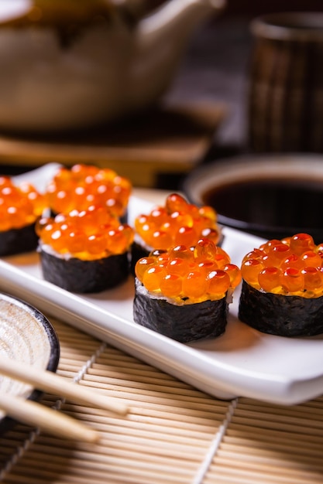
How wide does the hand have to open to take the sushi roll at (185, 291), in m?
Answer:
0.034m
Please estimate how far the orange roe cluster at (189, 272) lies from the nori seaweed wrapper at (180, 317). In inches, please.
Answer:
0.6in
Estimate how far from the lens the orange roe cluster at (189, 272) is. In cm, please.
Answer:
36.2cm
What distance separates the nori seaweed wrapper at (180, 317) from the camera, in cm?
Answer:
36.4cm
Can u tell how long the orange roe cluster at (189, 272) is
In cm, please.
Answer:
3.7cm
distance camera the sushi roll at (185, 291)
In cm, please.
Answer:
36.2cm
